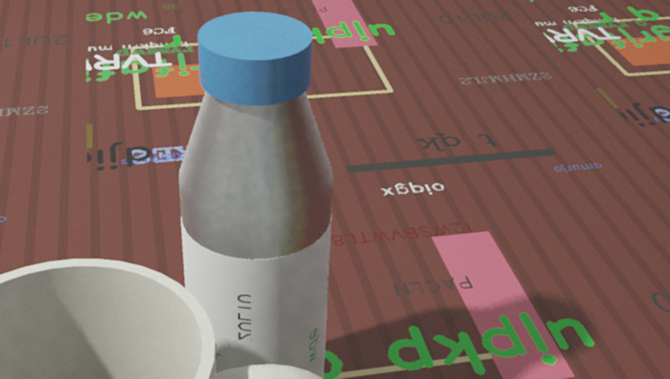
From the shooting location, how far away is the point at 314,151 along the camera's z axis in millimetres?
255

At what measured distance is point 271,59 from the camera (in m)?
0.232

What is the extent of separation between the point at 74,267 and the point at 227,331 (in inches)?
2.06

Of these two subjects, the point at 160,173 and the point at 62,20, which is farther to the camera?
the point at 62,20

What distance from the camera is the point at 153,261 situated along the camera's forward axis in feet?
1.278

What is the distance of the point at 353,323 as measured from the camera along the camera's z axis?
363 mm

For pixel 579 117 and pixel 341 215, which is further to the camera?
pixel 579 117

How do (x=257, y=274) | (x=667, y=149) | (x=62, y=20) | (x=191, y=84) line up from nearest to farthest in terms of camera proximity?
1. (x=257, y=274)
2. (x=667, y=149)
3. (x=191, y=84)
4. (x=62, y=20)

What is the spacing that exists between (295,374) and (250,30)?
0.091 meters

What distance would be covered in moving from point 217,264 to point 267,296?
1.7cm

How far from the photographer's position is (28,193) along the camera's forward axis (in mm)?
427

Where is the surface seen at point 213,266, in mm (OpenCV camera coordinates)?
(-34, 22, 262)

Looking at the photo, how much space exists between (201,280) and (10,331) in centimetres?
5.4

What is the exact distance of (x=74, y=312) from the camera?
0.252 meters

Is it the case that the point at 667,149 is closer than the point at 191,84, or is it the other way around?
the point at 667,149

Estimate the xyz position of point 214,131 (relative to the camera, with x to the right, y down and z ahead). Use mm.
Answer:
(-32, -15, 246)

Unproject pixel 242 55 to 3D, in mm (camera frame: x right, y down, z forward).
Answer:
(-23, -34, 233)

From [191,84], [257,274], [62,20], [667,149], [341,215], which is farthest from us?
[62,20]

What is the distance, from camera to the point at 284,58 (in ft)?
0.766

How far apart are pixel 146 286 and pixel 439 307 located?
6.33 inches

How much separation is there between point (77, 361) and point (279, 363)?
0.059 meters

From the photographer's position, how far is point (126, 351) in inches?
10.23

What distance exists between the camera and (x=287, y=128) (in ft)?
0.807
